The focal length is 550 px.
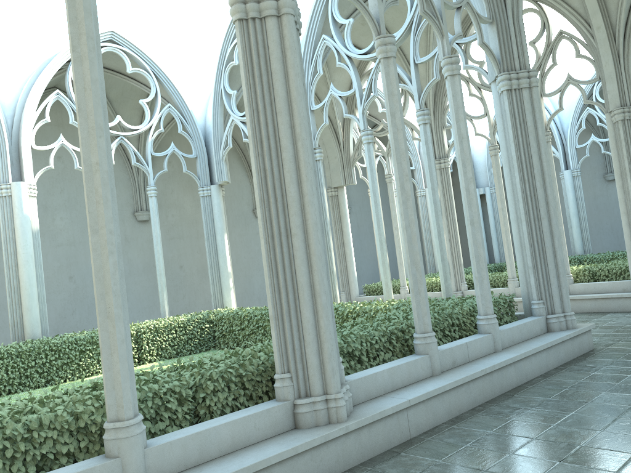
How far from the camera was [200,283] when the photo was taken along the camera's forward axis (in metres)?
18.4

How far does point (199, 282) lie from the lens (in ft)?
60.3

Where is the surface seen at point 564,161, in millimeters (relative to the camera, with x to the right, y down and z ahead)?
(9303, -2817, 20396)

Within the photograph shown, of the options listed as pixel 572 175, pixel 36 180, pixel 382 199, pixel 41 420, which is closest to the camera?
pixel 41 420

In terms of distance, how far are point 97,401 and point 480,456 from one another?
2.95 meters

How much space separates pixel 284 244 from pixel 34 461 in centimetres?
234

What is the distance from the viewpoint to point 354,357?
562 cm

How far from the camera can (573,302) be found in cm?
1174

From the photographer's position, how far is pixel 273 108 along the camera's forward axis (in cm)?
465

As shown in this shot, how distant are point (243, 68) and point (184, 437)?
2.97 m

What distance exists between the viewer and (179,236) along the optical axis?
59.4 ft

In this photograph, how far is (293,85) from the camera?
15.2 feet

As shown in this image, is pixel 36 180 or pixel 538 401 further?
pixel 36 180

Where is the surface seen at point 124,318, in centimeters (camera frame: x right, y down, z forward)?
(-128, 55, 366)

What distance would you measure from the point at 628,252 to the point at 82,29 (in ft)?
36.2

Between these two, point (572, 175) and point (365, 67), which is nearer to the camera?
point (365, 67)

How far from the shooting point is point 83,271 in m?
15.9

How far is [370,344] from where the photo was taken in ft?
19.5

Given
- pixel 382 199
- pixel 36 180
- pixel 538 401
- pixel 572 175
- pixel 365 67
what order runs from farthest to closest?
pixel 382 199, pixel 572 175, pixel 365 67, pixel 36 180, pixel 538 401

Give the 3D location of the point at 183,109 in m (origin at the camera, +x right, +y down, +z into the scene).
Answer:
(-3.35, -3.24, 13.91)

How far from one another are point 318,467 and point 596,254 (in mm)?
17648

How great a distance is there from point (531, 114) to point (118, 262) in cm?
633

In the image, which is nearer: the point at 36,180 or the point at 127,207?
the point at 36,180
